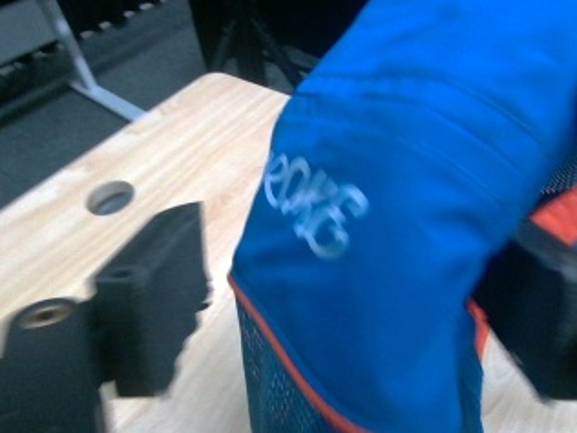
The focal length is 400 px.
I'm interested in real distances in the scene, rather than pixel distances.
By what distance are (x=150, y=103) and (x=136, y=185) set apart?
1.330 meters

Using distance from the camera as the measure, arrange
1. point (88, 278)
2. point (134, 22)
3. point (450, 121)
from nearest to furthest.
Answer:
1. point (450, 121)
2. point (88, 278)
3. point (134, 22)

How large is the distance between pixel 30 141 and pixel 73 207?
4.484 ft

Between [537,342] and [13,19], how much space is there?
1788 millimetres

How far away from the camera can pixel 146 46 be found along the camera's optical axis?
77.28 inches

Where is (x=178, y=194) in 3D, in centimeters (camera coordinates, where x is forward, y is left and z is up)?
(41.8, 11.5, 2.3)

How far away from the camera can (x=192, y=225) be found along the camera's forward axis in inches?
4.19

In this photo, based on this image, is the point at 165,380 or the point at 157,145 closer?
the point at 165,380

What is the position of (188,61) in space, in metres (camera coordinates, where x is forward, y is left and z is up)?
(1.843, 0.458, 0.718)

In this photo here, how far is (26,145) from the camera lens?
1.507 metres

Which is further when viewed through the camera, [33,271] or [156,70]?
[156,70]

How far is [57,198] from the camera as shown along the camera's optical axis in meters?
0.428

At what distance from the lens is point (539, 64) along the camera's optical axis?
59 millimetres

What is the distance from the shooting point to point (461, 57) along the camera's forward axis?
2.27 inches

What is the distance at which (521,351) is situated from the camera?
8.1cm

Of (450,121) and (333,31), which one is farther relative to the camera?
(333,31)

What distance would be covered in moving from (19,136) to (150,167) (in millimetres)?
1434

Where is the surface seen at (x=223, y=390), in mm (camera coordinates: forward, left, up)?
(285, 46, -125)

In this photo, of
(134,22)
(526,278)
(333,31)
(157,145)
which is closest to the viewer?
(526,278)

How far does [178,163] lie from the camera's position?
451 mm

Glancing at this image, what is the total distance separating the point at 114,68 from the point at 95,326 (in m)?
2.052

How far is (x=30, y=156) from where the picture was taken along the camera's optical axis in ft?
4.796

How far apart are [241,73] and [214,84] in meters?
1.073
